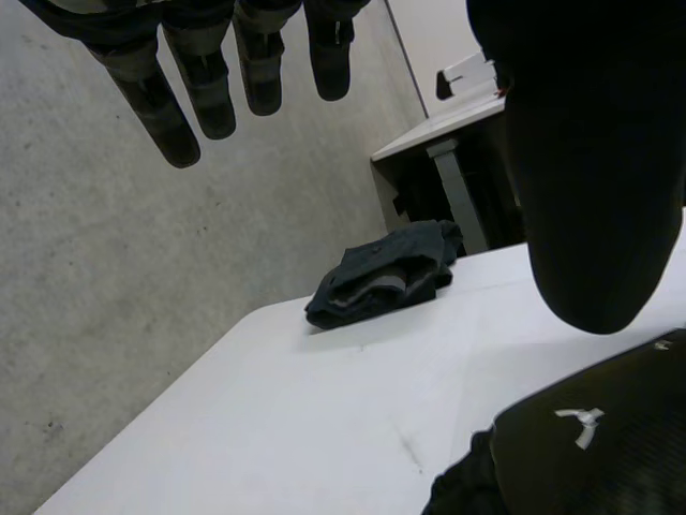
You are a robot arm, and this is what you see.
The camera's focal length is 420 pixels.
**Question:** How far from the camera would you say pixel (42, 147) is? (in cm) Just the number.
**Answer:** 62.0

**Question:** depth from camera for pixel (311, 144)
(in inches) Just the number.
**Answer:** 49.9

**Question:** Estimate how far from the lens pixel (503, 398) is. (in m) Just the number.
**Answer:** 0.361

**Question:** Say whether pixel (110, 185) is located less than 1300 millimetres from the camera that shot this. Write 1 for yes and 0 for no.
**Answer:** 1

